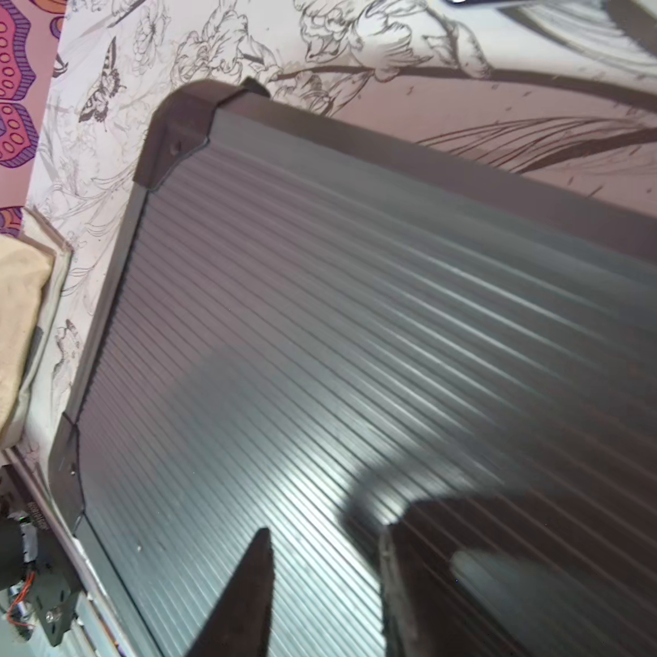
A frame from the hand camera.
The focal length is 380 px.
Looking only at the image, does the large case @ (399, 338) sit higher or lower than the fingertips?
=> higher
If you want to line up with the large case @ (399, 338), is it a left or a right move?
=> right
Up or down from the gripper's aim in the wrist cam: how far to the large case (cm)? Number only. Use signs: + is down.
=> -4.2
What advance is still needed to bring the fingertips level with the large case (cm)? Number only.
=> 2.6
